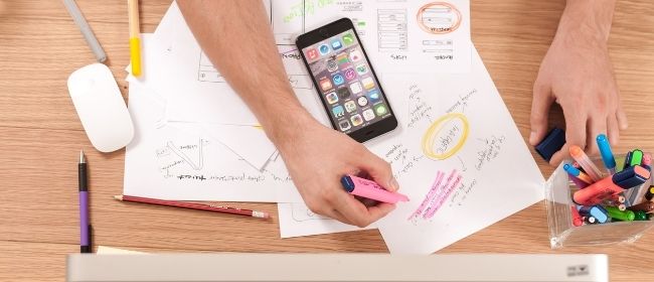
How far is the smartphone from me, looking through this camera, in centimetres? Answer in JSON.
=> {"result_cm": 115.1}
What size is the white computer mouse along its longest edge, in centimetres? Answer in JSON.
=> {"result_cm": 10.3}
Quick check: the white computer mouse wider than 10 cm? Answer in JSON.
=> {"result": false}
